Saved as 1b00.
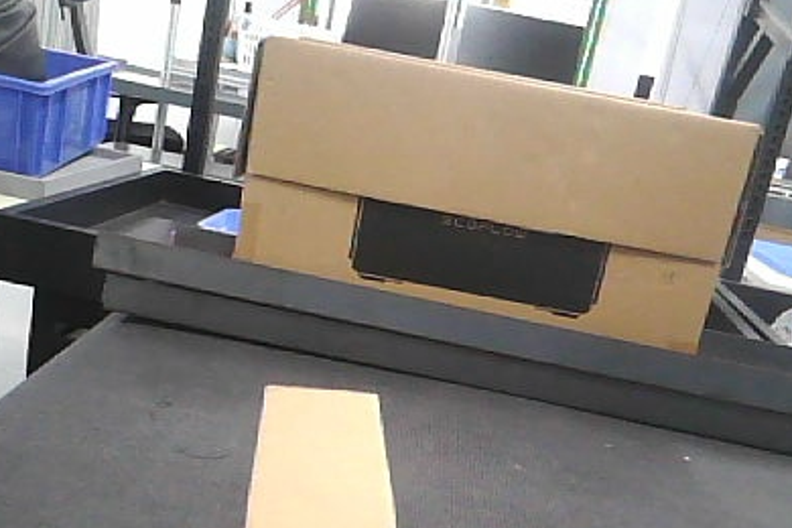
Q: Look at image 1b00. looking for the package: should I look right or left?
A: Right
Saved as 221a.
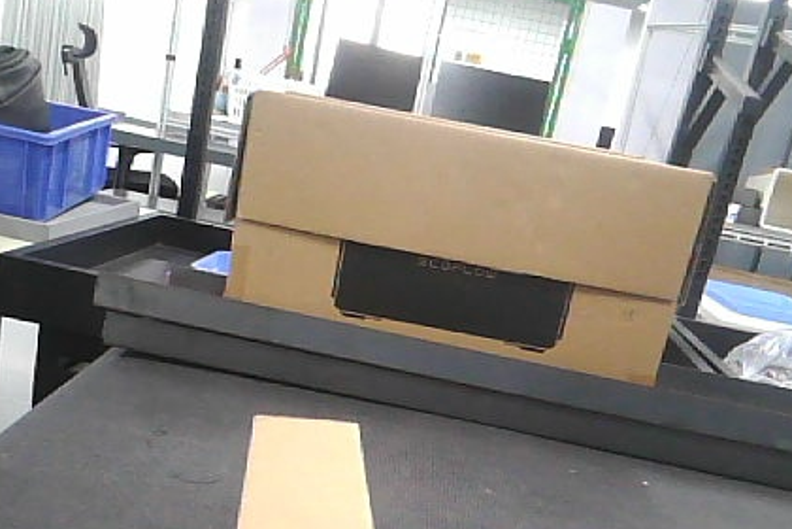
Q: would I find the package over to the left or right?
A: Right
